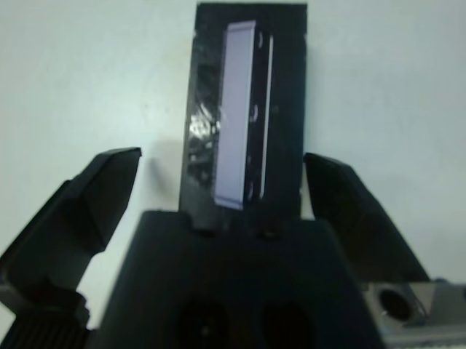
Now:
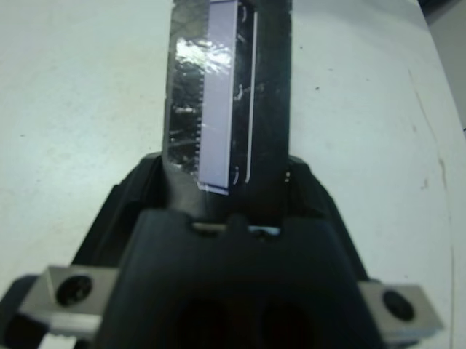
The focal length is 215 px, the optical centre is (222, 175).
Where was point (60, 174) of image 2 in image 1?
[155, 17]
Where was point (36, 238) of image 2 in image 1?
[151, 67]
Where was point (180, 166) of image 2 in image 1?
moved
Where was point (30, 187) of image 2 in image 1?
[137, 31]
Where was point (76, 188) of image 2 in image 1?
[170, 26]
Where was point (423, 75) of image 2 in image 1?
out of view
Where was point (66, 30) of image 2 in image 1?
out of view
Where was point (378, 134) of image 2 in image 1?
out of view
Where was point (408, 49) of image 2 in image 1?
out of view
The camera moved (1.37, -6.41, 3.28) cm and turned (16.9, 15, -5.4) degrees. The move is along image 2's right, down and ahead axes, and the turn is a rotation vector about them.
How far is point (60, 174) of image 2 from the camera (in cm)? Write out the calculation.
In image 1: (155, 17)
Lens distortion: small
With the camera's turn undone = (155, 17) rotated by (-16.9, -15, 5.4) degrees = (116, 81)
Shift in y = 81 - 174 = -93 px
Pixels from centre = 81 - 175 = -94 px
Depth = (focal length * move down - pixels from centre * move ahead) / shift = (215 * (-6.41) - (-94) * 3.28) / (-93) = (-1378.15 - (-308.32)) / (-93) = -1069.83 / (-93) = 11.5 cm
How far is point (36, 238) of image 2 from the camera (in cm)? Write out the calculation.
In image 1: (151, 67)
Lens distortion: small
With the camera's turn undone = (151, 67) rotated by (-16.9, -15, 5.4) degrees = (101, 122)
Shift in y = 122 - 238 = -116 px
Pixels from centre = 122 - 175 = -53 px
Depth = (focal length * move down - pixels from centre * move ahead) / shift = (215 * (-6.41) - (-53) * 3.28) / (-116) = (-1378.15 - (-173.84)) / (-116) = -1204.31 / (-116) = 10.4 cm
